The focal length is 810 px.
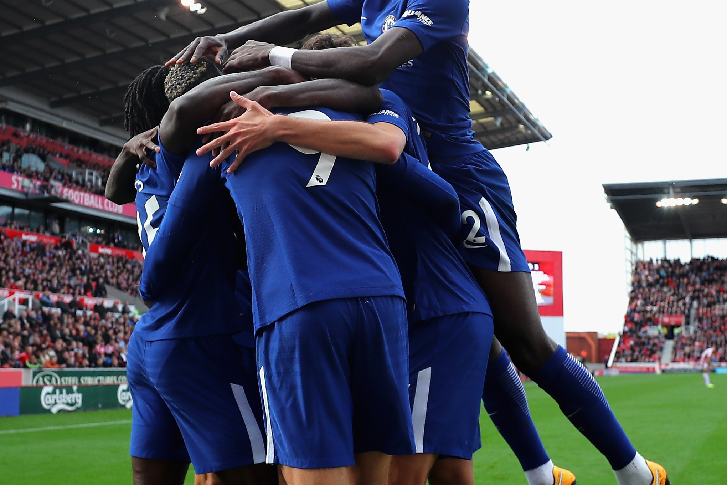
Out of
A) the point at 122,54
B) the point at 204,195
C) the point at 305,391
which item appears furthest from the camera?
the point at 122,54

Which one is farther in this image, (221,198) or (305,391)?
(221,198)

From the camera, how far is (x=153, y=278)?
2.62 meters

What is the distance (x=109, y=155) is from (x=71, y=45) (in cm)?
1182

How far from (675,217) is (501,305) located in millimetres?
45810

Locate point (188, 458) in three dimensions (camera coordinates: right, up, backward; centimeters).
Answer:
(-56, -73, -286)

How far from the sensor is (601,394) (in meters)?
2.54

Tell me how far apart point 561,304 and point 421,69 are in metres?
31.5

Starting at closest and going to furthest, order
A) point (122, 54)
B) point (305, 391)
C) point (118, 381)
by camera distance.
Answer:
point (305, 391) → point (118, 381) → point (122, 54)

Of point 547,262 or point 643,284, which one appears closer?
point 547,262

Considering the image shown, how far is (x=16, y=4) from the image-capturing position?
28.0 m

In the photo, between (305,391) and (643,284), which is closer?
(305,391)

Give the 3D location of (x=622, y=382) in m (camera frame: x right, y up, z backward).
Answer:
(10.38, -5.63, -31.06)

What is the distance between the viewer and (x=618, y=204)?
43292 millimetres

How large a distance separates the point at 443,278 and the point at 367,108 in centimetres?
57

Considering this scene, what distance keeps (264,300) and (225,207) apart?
578mm

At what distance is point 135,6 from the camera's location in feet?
88.3

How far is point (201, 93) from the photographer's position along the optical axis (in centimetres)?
247

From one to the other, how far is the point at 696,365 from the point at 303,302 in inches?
1786

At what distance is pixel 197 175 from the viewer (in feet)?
8.16

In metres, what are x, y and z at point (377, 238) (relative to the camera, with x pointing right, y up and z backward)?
(0.05, 0.01, -2.26)

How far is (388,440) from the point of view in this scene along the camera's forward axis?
7.05 feet

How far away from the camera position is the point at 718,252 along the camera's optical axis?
48.9 meters
